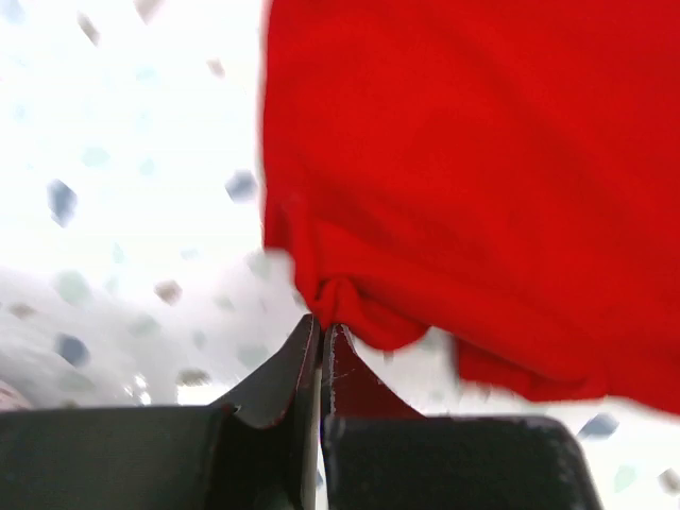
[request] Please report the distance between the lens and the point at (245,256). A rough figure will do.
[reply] 21 cm
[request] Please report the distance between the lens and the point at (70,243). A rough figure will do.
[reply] 20 cm
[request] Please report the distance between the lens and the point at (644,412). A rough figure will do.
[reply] 21 cm
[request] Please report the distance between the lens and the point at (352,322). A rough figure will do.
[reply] 19 cm
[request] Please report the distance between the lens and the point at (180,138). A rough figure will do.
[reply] 21 cm
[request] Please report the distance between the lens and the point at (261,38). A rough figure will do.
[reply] 22 cm
